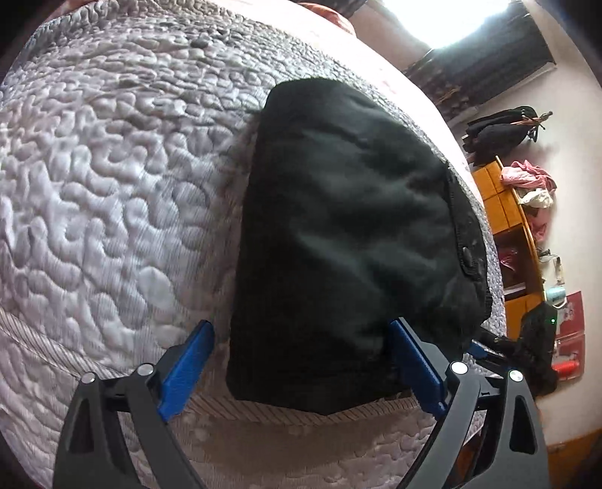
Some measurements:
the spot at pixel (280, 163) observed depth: 11.8 cm.
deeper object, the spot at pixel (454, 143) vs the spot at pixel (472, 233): The spot at pixel (454, 143).
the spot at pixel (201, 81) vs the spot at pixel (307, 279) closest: The spot at pixel (307, 279).
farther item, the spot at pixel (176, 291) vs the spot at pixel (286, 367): The spot at pixel (176, 291).
